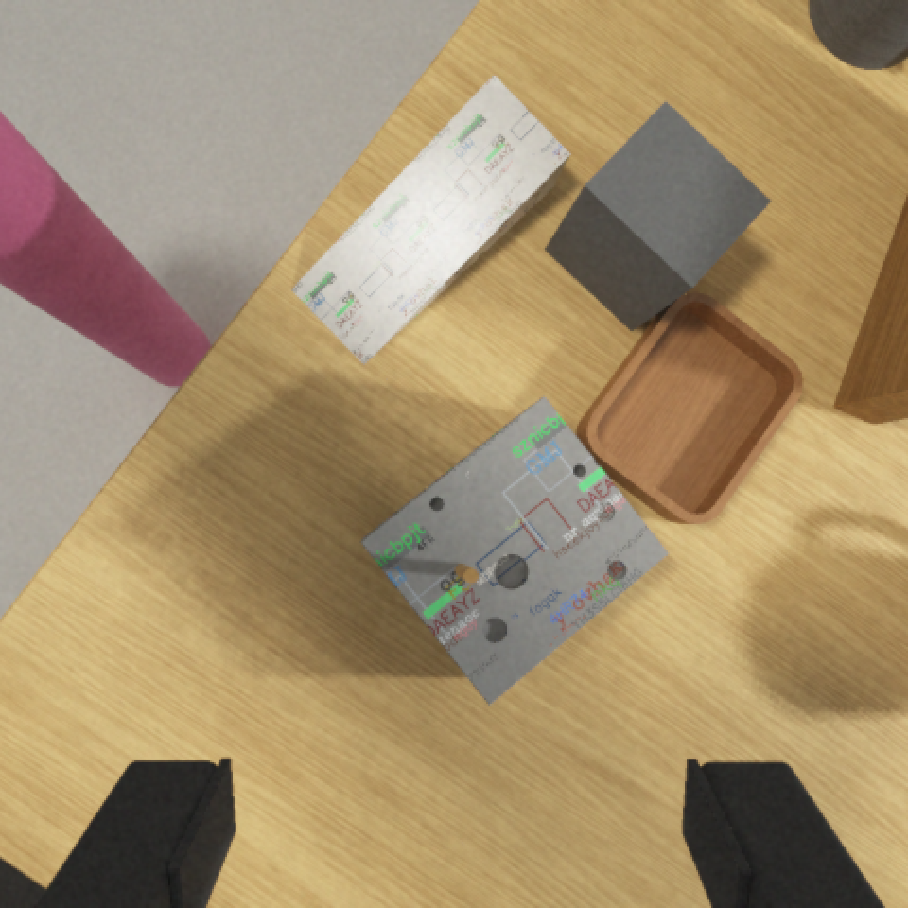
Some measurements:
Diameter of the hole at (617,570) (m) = 0.009 m
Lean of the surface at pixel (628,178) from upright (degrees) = 90°
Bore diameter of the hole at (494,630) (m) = 0.012 m
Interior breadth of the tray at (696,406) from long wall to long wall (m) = 0.078 m
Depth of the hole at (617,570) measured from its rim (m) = 0.007 m
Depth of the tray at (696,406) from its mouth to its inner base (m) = 0.020 m
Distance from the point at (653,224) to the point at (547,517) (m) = 0.147 m
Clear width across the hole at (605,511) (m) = 0.009 m
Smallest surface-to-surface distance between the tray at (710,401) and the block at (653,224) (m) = 0.004 m
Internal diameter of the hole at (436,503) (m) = 0.007 m
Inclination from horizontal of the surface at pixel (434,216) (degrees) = 16°
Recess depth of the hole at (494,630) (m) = 0.004 m
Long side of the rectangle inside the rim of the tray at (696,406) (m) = 0.101 m
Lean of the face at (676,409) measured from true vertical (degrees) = 90°
